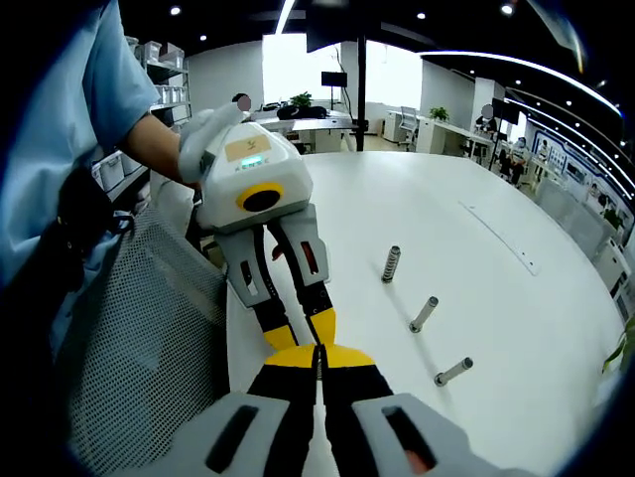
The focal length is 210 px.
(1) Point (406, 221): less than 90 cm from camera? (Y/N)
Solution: Y
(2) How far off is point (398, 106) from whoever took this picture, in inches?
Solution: 151.5 in
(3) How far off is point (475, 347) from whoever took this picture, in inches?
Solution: 7.6 in
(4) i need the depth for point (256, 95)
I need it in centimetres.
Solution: 325.2 cm
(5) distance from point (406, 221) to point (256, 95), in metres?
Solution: 4.351 m
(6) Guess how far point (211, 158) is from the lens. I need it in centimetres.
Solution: 10.4 cm
